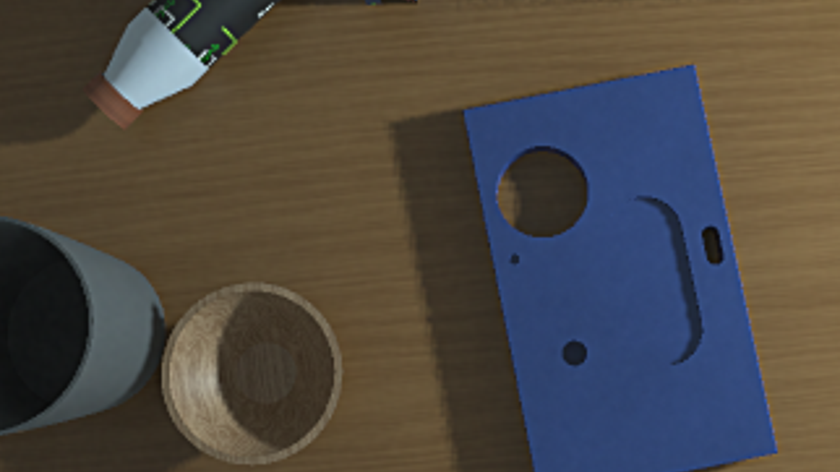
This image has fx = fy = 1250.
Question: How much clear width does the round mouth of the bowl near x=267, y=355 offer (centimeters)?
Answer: around 8.5 centimetres

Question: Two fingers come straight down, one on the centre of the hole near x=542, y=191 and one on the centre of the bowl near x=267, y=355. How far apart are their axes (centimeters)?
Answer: around 17.8 centimetres

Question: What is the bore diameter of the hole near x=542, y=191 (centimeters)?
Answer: around 5.0 centimetres

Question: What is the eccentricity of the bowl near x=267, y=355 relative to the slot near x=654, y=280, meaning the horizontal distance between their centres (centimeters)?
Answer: around 21.5 centimetres

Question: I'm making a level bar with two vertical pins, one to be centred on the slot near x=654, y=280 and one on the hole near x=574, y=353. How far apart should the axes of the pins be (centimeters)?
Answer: around 5.8 centimetres

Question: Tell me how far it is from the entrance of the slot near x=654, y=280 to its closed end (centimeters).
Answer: around 0.3 centimetres

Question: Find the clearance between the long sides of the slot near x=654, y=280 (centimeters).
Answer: around 4.0 centimetres

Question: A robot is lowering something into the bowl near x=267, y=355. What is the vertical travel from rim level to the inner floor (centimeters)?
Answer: around 3.4 centimetres

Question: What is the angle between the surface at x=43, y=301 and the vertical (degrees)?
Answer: around 90°

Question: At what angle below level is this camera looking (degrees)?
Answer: around 82°

